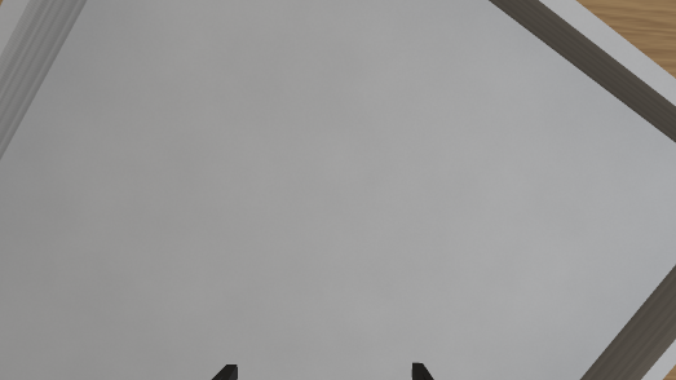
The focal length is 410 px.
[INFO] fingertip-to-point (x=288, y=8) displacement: left 2 cm, up 11 cm, forward 5 cm
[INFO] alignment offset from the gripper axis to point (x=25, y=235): left 12 cm, up 3 cm
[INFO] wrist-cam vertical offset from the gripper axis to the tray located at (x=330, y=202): up 4 cm
